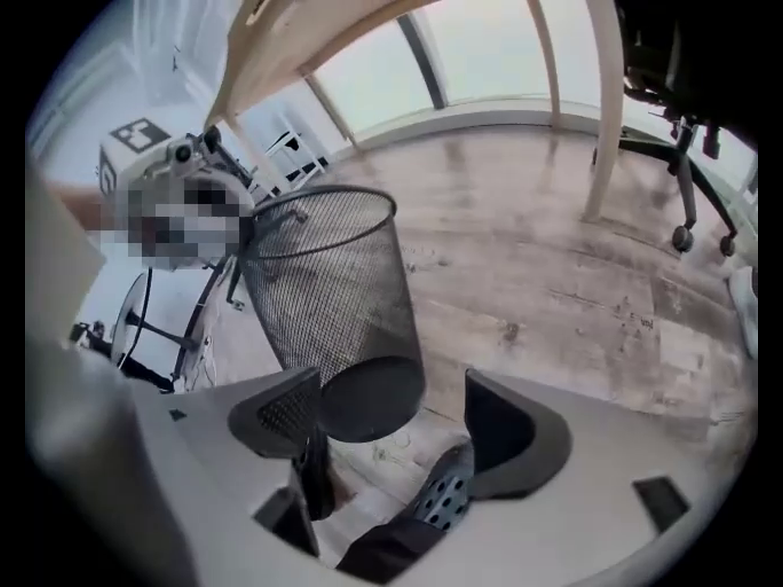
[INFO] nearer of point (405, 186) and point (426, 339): Point (426, 339).
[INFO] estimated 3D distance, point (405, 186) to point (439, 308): 524 millimeters.
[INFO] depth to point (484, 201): 436 millimeters.
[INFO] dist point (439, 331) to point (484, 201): 392 millimeters.
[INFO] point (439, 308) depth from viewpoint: 360 millimeters.
